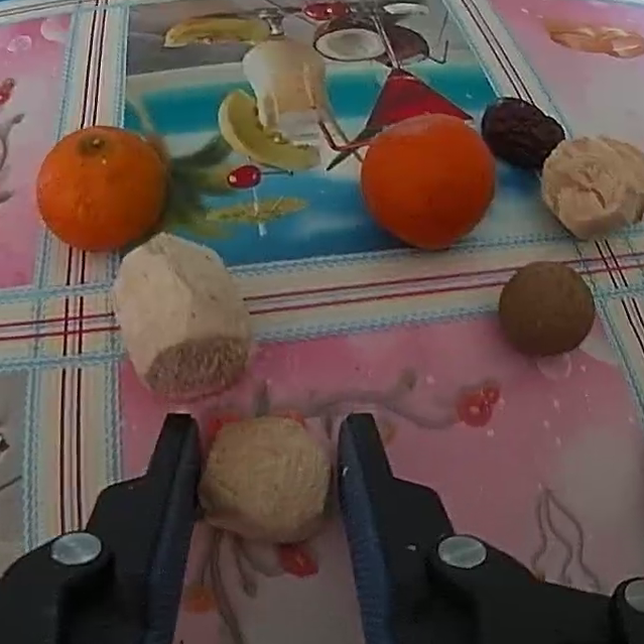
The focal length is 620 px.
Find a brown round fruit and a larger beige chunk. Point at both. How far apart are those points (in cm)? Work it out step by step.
Brown round fruit: pixel (546, 307), depth ~ 12.7 cm
Larger beige chunk: pixel (183, 317), depth ~ 11.8 cm
Offset across the image ~ 7.8 cm
Depth offset = 12.7 - 11.8 = 0.9 cm
Total distance = sqrt(offset across the image**2 + depth offset**2) = sqrt(7.8**2 + 0.9**2) = 7.9 cm
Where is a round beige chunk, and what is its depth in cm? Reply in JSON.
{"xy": [267, 491], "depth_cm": 10.8}
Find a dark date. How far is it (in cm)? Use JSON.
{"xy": [521, 133], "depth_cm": 16.3}
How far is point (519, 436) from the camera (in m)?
0.126
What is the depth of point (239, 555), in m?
0.113
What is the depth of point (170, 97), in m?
0.188
